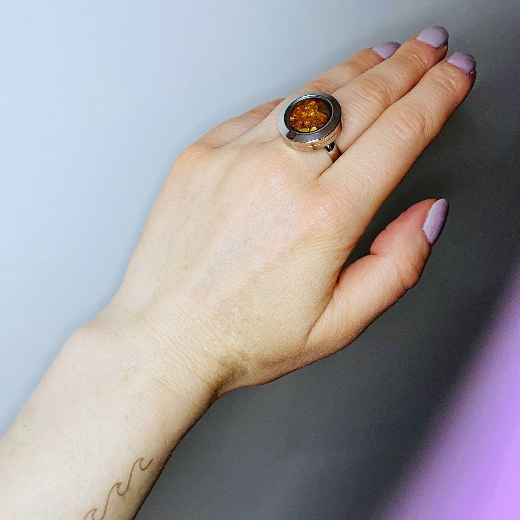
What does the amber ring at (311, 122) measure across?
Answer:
1 inch.
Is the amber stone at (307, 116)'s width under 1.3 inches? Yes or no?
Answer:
Yes.
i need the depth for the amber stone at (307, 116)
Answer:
12 inches.
